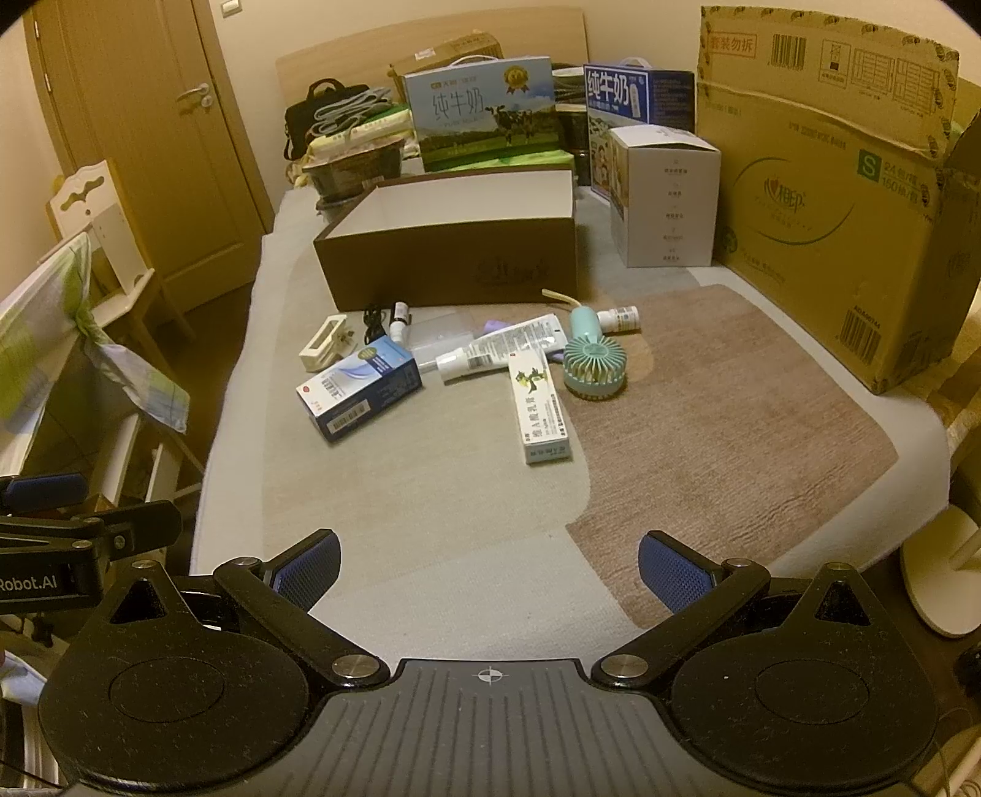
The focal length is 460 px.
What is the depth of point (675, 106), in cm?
54.7
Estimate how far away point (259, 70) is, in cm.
128.1
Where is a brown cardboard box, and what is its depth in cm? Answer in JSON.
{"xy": [488, 236], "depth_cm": 51.3}
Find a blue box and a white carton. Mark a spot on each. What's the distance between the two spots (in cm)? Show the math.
Blue box: pixel (379, 374), depth ≈ 45.3 cm
White carton: pixel (536, 400), depth ≈ 41.7 cm
Difference across the image ≈ 15.6 cm
Depth difference = 45.3 − 41.7 = 3.6 cm
Distance = √(difference across the image² + depth difference²) = √(15.6² + 3.6²) = 16.0 cm
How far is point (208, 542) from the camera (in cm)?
38.4
